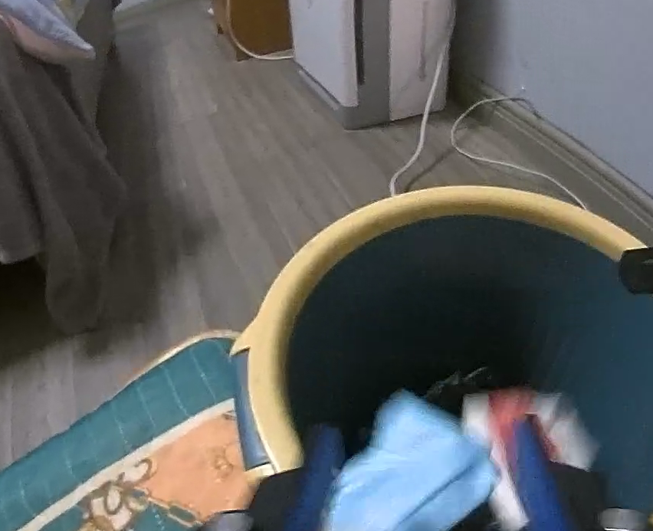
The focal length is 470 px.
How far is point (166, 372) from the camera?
0.258m

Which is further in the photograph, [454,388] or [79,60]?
[79,60]

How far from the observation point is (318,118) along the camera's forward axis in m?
1.000

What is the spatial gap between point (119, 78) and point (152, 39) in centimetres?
50.5

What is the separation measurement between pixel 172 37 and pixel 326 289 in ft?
6.377

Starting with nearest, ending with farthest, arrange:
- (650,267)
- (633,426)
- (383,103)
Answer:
(650,267) < (633,426) < (383,103)

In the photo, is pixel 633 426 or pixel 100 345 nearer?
pixel 633 426

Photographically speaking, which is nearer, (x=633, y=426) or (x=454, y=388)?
(x=633, y=426)

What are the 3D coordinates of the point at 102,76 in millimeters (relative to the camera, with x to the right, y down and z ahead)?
(-672, -550, 1184)

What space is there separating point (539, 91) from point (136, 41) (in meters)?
1.847

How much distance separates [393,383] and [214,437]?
0.196 metres

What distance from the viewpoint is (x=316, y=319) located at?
273 mm

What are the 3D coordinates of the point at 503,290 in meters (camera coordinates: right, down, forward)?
(0.133, 0.018, 0.338)

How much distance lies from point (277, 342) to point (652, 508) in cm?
20.0

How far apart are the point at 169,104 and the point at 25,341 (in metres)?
0.776

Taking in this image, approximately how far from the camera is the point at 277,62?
1.316 metres

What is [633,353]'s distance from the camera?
10.18 inches

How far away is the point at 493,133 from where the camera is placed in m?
0.883

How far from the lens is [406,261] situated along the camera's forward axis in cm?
31.7

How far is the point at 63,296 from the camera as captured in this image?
24.07 inches

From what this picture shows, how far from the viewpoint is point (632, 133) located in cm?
58.7

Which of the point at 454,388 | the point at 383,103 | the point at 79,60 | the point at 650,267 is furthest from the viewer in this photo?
the point at 383,103

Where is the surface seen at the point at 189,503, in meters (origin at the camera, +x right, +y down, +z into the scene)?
(-0.071, 0.110, 0.201)
